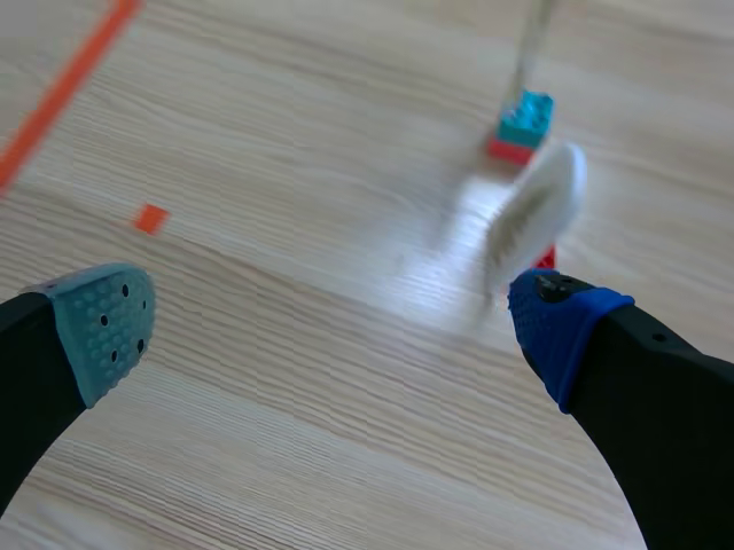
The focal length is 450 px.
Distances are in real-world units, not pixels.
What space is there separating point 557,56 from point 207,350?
36.2 centimetres

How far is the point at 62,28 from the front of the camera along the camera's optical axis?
363mm

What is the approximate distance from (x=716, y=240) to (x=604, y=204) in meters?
0.085

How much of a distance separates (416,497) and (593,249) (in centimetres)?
20.8

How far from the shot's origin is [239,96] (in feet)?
1.145

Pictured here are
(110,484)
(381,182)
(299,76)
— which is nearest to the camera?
(110,484)

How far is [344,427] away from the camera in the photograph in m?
0.274

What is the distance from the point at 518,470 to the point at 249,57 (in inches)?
14.25

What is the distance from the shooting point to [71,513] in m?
0.252

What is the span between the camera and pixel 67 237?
1.002 ft

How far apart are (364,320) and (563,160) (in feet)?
0.504

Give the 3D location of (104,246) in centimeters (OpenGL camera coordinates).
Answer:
(-18.5, 1.8, -30.5)

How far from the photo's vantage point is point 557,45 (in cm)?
37.9

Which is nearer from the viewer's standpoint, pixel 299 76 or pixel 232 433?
pixel 232 433

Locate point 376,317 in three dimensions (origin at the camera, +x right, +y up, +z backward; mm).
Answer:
(2, -30, -298)

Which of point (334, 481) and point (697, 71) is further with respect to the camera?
point (697, 71)

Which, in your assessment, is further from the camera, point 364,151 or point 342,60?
point 342,60

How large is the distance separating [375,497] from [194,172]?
0.253m

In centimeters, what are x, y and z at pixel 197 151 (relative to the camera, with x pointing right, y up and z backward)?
(-13.1, 9.0, -33.2)

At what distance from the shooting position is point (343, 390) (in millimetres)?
282

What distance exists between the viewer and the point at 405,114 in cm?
35.1

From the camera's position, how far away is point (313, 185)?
0.327 metres

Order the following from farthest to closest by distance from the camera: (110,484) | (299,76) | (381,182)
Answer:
(299,76)
(381,182)
(110,484)
